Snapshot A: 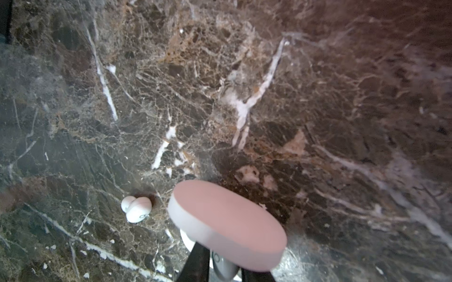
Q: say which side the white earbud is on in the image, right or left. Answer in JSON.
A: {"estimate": "left"}
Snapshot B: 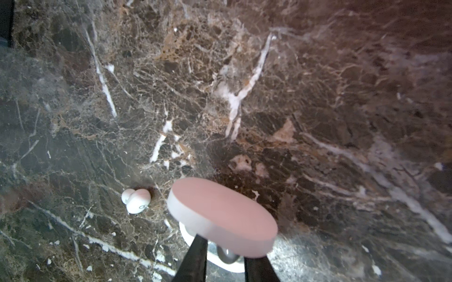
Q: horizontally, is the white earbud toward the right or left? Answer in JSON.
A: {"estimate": "left"}
